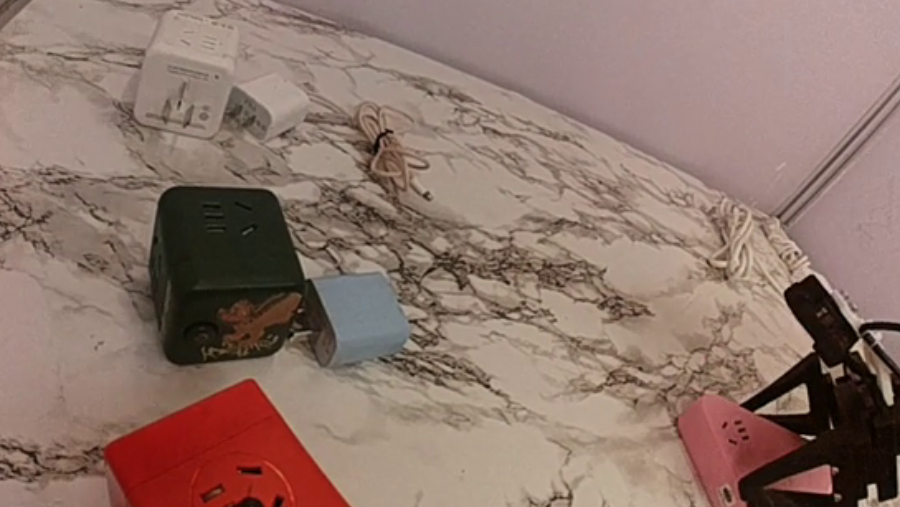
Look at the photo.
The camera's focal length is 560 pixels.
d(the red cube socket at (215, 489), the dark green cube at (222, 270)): 3.4 inches.
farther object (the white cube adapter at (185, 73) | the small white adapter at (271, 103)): The small white adapter.
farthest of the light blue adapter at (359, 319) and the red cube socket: The light blue adapter.
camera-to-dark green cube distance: 7.6 inches.
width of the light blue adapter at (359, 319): 1.8 inches.
